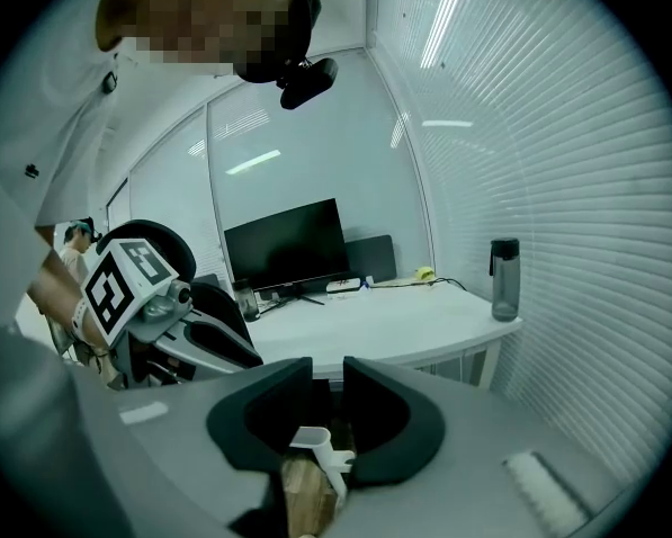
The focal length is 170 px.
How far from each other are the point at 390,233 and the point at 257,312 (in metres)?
0.778

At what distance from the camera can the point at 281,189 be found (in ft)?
2.901

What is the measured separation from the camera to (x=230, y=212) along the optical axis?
924 mm

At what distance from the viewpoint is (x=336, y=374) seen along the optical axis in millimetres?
352

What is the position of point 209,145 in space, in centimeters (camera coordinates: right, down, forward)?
(-85.9, -86.3, 85.2)

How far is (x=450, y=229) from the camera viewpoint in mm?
696

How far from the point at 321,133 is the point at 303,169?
24.1 cm

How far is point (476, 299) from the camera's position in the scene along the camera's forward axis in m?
0.473

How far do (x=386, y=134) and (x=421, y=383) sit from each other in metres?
1.120

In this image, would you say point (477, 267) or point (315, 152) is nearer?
point (477, 267)

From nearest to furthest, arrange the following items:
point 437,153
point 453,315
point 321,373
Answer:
point 321,373 < point 453,315 < point 437,153

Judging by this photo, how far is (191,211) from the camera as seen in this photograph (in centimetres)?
93.3

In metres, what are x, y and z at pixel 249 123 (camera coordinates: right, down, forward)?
(-0.540, -0.937, 0.814)

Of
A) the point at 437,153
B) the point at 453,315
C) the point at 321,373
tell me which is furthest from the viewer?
the point at 437,153

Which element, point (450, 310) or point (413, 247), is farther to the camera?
point (413, 247)

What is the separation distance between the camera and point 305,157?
33.25 inches

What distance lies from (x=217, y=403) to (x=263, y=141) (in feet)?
3.946

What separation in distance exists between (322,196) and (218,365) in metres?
0.900

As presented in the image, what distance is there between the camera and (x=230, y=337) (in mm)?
176

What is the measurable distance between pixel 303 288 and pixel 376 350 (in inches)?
24.87

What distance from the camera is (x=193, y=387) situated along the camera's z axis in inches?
1.81

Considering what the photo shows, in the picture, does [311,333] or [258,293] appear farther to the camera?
[258,293]

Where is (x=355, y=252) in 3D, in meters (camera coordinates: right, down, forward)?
(0.098, -0.084, 0.866)
